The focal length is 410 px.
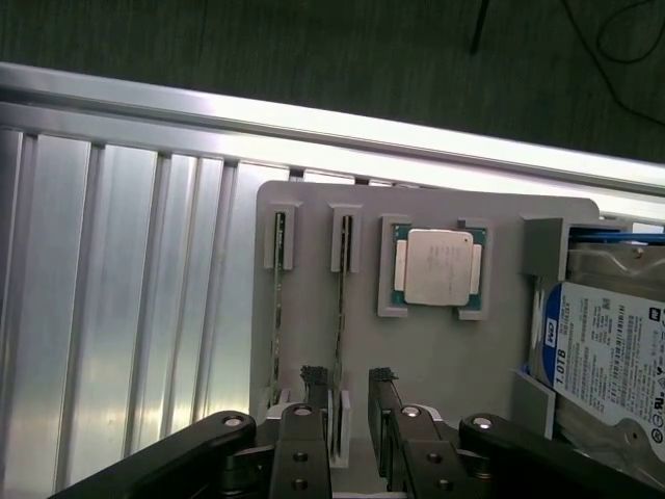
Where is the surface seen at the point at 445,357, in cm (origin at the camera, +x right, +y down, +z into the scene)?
(6.9, 6.2, 24.7)

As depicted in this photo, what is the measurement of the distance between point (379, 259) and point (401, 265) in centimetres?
1.5

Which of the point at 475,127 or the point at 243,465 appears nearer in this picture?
the point at 243,465

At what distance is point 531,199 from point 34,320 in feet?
1.023

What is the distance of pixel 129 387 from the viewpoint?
25.2 cm

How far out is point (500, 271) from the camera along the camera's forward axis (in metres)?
0.246

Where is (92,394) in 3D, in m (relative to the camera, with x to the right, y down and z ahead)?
(-0.148, 0.087, 0.251)

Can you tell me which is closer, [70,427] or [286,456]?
[286,456]

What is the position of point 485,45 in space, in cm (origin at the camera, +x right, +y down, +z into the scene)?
(41.6, -56.3, 109.3)

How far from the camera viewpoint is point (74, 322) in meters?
0.249

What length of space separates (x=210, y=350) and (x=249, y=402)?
0.040 meters

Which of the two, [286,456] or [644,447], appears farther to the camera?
[644,447]

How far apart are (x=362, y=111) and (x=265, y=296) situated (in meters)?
0.934

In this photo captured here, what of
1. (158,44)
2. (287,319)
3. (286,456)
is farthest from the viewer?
(158,44)

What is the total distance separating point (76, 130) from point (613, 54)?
1.367 m

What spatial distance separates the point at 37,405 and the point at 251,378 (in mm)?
135

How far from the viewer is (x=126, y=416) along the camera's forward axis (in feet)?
0.827

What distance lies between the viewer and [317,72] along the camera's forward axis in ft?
3.506

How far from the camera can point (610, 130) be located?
3.673ft

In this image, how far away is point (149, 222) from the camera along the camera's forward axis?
24.6 cm

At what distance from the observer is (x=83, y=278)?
0.247 m

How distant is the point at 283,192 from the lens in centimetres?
24.1

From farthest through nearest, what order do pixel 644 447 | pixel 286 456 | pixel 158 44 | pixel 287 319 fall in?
pixel 158 44 → pixel 287 319 → pixel 644 447 → pixel 286 456
